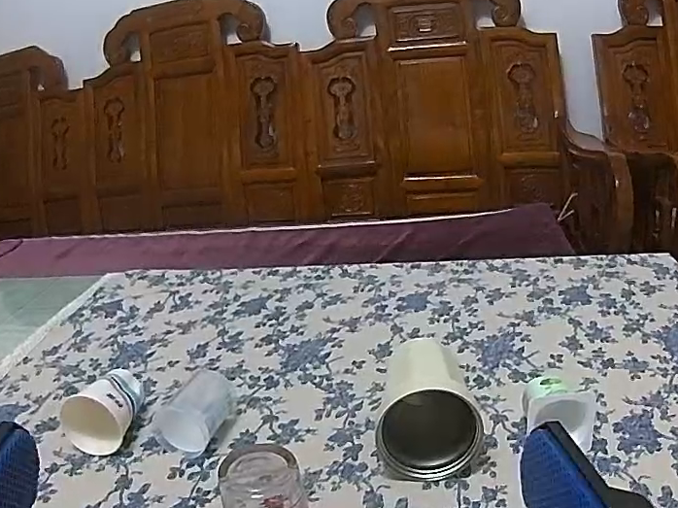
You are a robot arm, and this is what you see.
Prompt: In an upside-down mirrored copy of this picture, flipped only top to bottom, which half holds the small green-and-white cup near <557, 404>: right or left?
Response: right

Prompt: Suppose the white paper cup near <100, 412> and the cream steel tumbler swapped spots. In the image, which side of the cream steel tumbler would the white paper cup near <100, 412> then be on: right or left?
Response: right

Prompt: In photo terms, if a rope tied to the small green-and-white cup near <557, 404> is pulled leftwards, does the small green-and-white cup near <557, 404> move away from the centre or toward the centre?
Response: toward the centre

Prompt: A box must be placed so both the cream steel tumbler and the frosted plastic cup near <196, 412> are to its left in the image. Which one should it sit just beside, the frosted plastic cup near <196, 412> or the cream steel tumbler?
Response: the cream steel tumbler

